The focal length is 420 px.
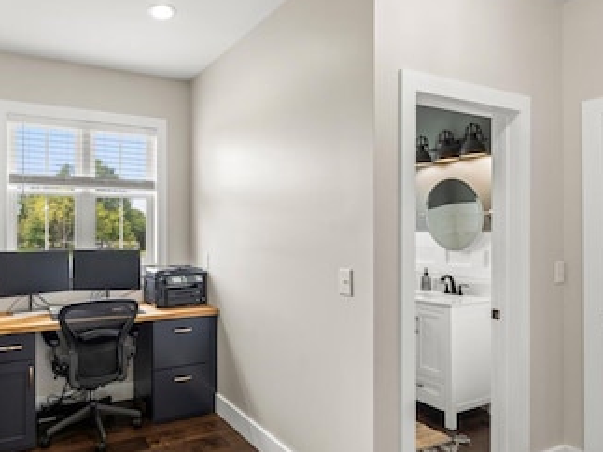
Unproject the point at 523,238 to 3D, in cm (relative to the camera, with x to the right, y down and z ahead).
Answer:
(109, 7, 265)

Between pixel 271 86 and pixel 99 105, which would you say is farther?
pixel 99 105

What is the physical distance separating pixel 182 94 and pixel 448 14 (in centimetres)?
217

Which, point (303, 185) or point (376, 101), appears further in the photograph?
point (303, 185)

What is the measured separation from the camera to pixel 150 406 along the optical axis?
286 centimetres

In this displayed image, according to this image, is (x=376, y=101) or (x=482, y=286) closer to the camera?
(x=376, y=101)

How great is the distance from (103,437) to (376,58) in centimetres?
259

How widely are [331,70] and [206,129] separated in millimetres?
1492

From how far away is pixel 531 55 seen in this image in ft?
8.97

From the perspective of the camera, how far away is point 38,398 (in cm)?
278

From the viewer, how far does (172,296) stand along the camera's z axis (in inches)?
121

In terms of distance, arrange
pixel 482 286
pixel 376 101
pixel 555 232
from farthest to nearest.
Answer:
1. pixel 482 286
2. pixel 555 232
3. pixel 376 101

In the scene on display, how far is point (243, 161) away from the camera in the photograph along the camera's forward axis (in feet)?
9.50

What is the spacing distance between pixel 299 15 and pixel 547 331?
2.21 meters

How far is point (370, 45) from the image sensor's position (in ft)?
6.54

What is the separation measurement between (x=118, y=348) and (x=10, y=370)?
0.68 m

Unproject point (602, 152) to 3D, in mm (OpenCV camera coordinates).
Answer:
(1503, -393, 2790)

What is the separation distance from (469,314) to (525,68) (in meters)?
1.63

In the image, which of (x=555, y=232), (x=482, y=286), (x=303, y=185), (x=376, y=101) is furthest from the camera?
(x=482, y=286)

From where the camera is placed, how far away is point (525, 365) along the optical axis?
265 centimetres

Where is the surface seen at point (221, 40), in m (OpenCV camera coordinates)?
(-0.60, -1.29, 2.89)

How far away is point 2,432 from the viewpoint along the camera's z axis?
7.21 feet

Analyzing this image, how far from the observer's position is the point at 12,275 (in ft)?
8.33
